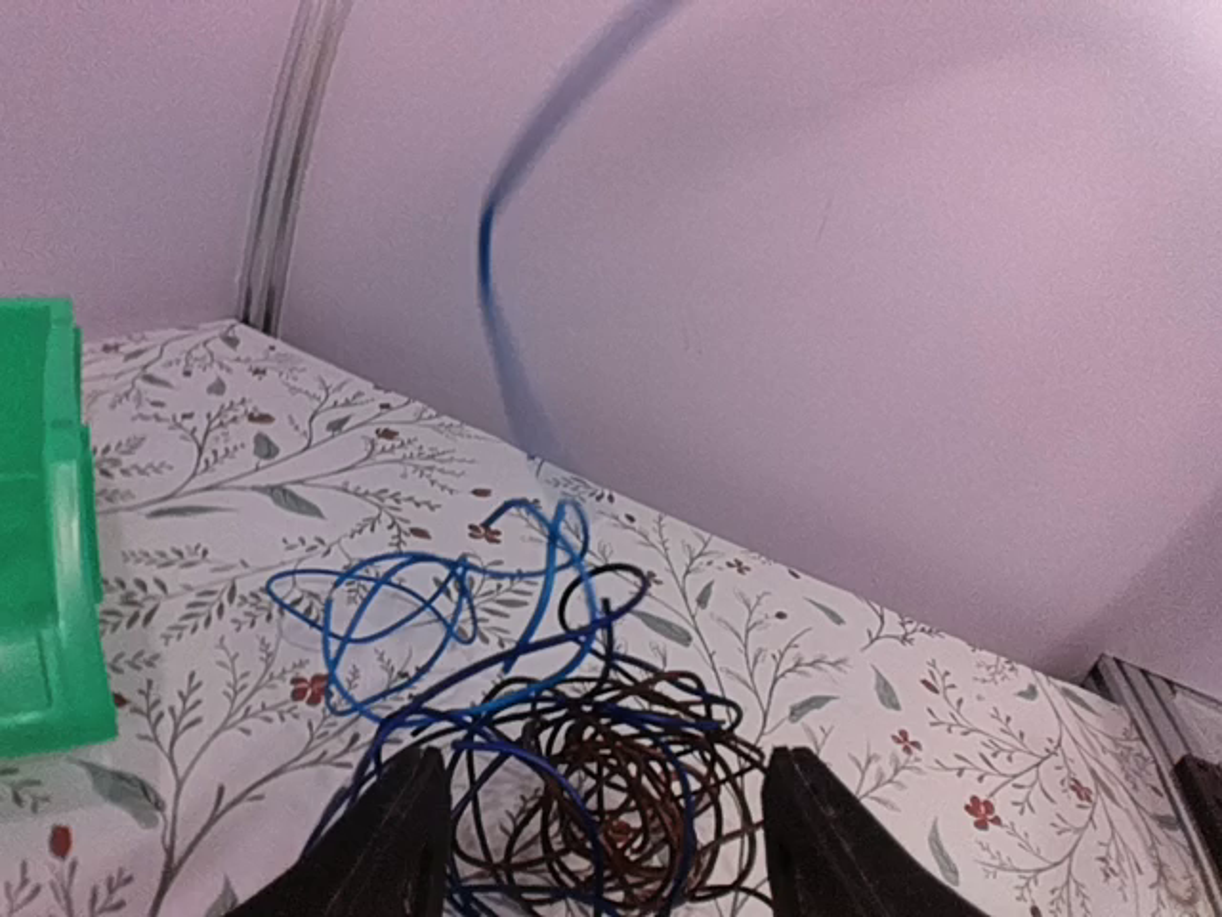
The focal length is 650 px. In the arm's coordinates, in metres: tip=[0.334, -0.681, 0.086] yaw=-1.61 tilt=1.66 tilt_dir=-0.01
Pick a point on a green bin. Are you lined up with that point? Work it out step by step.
Green bin: at (52, 654)
Spot straight below the gripper: below the picture
Offset right in the picture: about -0.120 m
Offset up in the picture: about 0.011 m
Picture right, in the arm's axes = (cos(yaw), sin(yaw)) = (cos(-1.61), sin(-1.61)) = (-0.039, -0.999)
Picture up, in the arm's axes = (-sin(yaw), cos(yaw)) = (0.999, -0.039)
Move = offset right * picture right + offset up * picture up = -0.120 * (-0.039, -0.999) + 0.011 * (0.999, -0.039) = (0.016, 0.119) m
Target = tip + move = (0.334, -0.681) + (0.016, 0.119) = (0.350, -0.562) m
Distance to move = sqrt(0.016^2 + 0.119^2) = 0.120 m
Lined up (within 0.02 m)? 0.120 >= 0.02, so no
